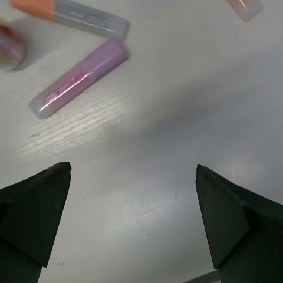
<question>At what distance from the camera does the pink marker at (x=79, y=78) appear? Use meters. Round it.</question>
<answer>0.24</answer>
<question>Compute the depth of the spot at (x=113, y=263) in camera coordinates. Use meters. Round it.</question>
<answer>0.28</answer>
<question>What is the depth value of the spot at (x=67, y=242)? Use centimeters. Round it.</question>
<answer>28</answer>
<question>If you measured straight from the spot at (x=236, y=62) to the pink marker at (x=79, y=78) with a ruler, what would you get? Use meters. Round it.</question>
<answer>0.17</answer>
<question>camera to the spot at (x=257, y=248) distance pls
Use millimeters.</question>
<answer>69</answer>
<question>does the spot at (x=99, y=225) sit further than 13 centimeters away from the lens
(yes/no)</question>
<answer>Yes</answer>
